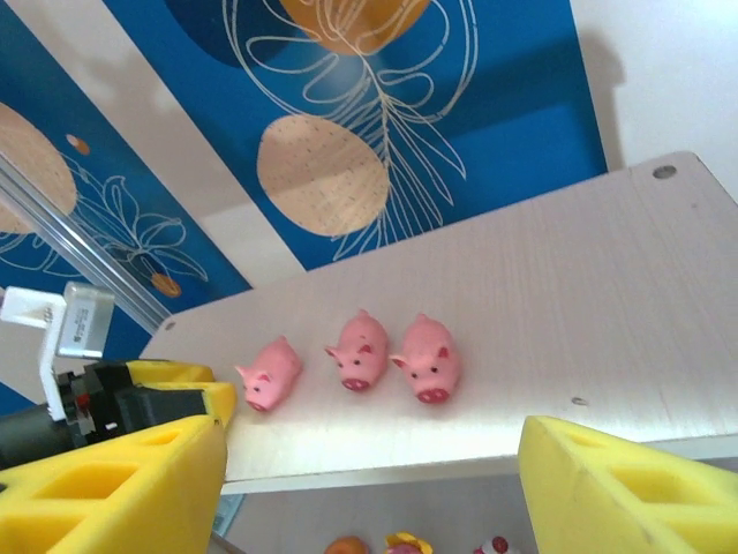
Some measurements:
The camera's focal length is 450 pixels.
farther one between the spot at (652, 444) and the spot at (138, 412): the spot at (138, 412)
estimated 3D distance, the spot at (138, 412) to the spot at (654, 336): 27.6 cm
the spot at (96, 341) z-depth: 26.7 cm
